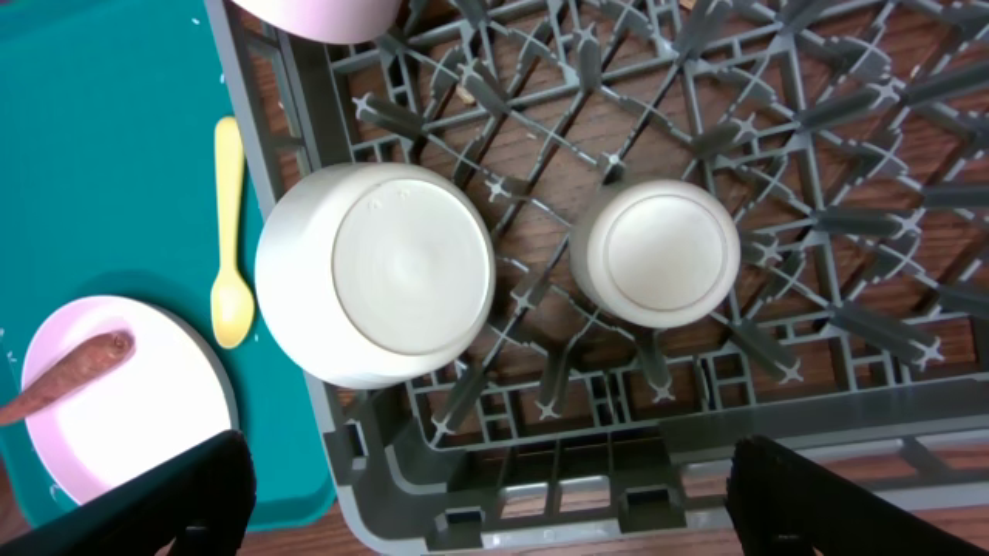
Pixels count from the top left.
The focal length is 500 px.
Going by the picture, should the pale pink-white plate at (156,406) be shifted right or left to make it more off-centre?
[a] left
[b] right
[a] left

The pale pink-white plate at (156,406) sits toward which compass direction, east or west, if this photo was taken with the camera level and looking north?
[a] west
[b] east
[a] west

